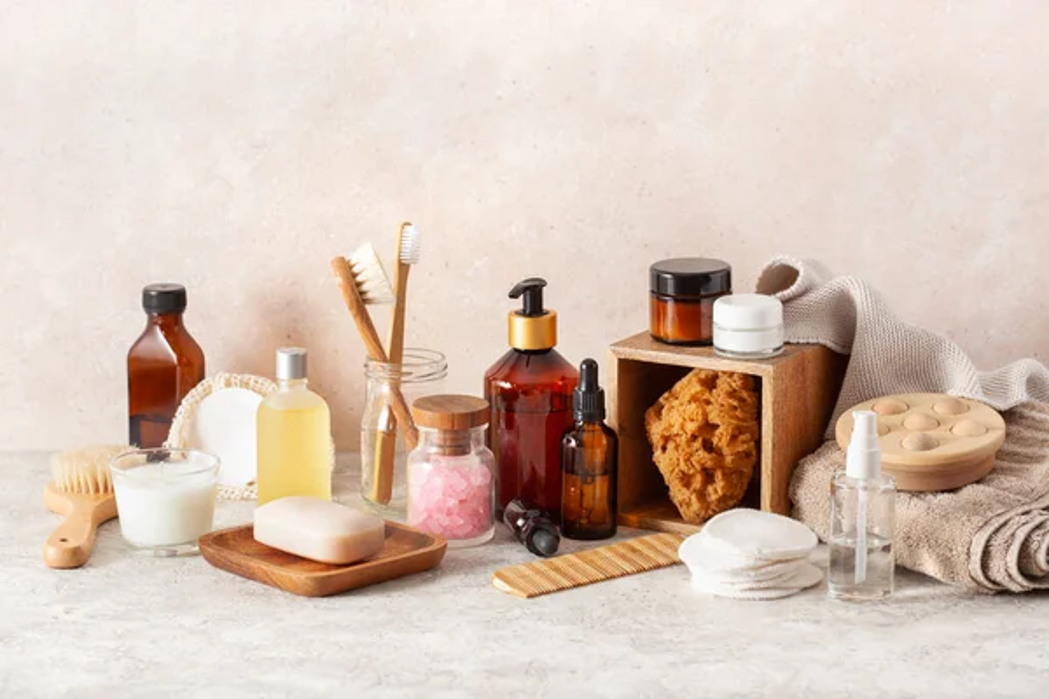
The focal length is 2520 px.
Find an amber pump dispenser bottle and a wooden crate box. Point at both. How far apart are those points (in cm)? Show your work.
Amber pump dispenser bottle: at (530, 404), depth: about 166.5 cm
Wooden crate box: at (780, 418), depth: about 161.2 cm
Offset in the image plane: about 16.0 cm
Depth offset = 166.5 - 161.2 = 5.3 cm
Distance = sqrt(offset in the image plane^2 + depth offset^2) = sqrt(16.0^2 + 5.3^2) = 16.9 cm
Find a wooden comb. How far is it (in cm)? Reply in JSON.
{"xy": [590, 565], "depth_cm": 157.9}
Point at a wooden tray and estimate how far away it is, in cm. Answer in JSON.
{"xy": [320, 574], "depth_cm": 153.4}
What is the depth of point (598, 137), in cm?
178.0
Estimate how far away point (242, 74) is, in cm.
179.6
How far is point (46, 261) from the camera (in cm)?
183.5
